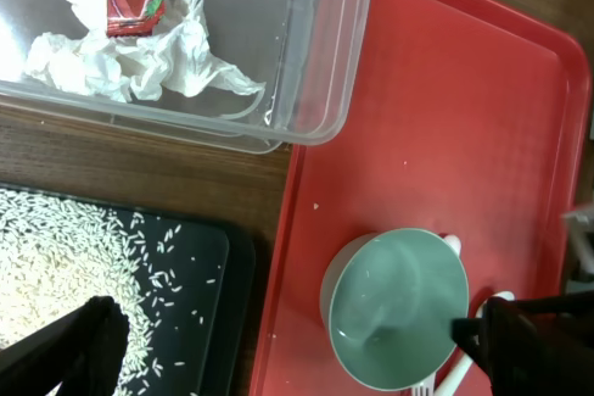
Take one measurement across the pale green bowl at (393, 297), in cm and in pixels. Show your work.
Physical span ≈ 11.3 cm
Edges: (328, 331), (467, 284)
Span in pixels = √((467 - 328)² + (331 - 284)²) = 147 px
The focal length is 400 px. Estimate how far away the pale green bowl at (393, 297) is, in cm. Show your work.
Distance = focal length · physical span / span in pixels = 400 · 11.3 / 147 = 30.7 cm
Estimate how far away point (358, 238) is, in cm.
31.9
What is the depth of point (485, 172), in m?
0.37
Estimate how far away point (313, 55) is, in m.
0.29
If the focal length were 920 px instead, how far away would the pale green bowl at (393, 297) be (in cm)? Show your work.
Distance = focal length · physical span / span in pixels = 920 · 11.3 / 147 = 70.7 cm
